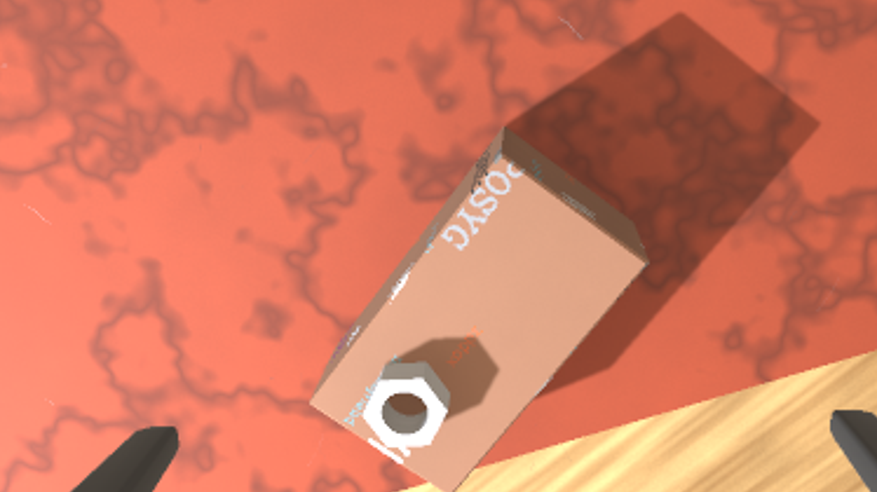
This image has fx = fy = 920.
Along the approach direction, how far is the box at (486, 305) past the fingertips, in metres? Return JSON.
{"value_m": 0.112}
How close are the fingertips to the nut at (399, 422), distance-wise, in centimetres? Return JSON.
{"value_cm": 12.5}
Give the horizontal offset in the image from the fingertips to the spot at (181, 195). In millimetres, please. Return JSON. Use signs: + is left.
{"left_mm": 94}
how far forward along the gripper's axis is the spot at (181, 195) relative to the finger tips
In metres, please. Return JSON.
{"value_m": 0.153}
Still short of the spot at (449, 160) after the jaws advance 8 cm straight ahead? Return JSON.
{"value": true}
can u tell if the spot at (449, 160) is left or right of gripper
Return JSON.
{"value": "left"}
